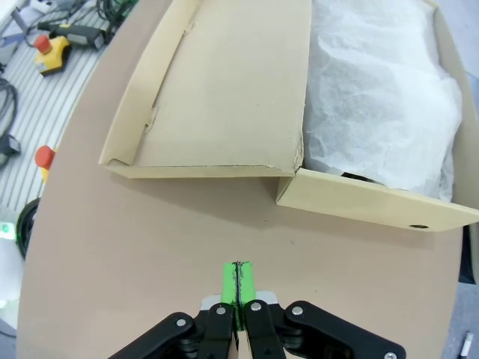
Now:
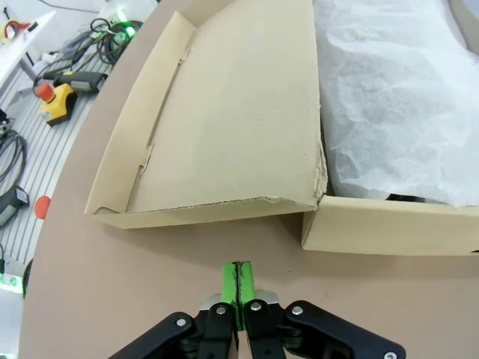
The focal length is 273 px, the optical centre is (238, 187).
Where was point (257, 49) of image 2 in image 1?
[259, 43]
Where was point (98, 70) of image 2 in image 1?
[94, 25]
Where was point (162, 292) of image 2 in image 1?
[161, 231]
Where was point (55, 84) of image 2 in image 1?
[50, 36]
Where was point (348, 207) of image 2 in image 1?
[315, 177]
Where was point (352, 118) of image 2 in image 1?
[326, 112]
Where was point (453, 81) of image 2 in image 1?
[411, 96]
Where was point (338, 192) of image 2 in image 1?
[308, 165]
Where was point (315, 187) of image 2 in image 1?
[295, 161]
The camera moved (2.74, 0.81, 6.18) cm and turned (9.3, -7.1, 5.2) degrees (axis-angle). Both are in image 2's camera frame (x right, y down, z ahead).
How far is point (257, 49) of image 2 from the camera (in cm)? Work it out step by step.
Match in image 1: (259, 43)
Lens distortion: too large to triangulate
Depth by eye ≈ 21.7 cm
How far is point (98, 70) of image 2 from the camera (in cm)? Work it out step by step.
Match in image 1: (94, 25)
Lens distortion: too large to triangulate
Depth by eye ≈ 60.5 cm
